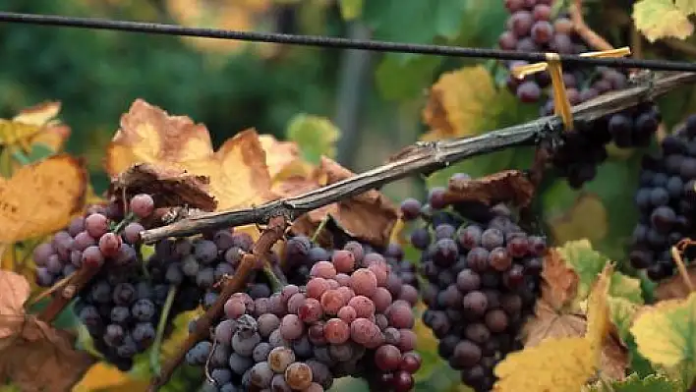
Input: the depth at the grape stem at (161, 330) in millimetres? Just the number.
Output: 913
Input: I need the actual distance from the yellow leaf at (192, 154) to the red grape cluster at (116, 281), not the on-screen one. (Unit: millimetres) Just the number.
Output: 106
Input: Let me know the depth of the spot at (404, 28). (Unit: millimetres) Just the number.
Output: 1232
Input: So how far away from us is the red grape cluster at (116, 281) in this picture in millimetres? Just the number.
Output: 909
